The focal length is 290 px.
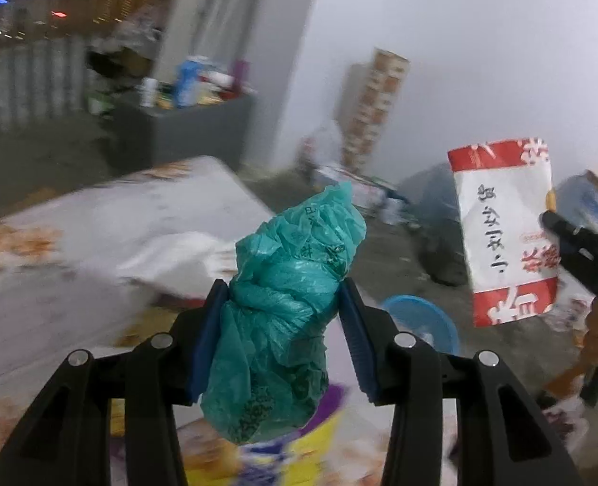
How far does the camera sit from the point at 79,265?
0.27 meters

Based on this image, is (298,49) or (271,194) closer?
(298,49)

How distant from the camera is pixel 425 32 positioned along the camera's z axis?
1191mm

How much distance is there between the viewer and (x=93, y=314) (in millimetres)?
242

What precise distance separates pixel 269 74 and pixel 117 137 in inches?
30.10

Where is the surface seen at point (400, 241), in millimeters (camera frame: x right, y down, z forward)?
(496, 0, 1386)

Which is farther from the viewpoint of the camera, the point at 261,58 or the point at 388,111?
the point at 388,111

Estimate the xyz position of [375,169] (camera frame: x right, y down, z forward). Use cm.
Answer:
(48.5, -45.5, 175.5)

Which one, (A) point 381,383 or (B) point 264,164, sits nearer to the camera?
(A) point 381,383

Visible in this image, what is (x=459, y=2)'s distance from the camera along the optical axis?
0.99 metres

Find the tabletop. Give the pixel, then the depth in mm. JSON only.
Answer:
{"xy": [46, 255], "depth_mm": 260}

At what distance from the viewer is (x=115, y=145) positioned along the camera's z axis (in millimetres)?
1032

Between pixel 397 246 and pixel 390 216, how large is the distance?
0.627 ft

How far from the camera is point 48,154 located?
112.4 cm

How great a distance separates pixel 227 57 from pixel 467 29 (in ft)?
4.32

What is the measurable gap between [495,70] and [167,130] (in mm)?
1591

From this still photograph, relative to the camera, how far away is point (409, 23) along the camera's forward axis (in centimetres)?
121.0

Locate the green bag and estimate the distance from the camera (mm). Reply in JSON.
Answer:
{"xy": [283, 307], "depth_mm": 99}

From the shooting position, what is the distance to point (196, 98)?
0.94m
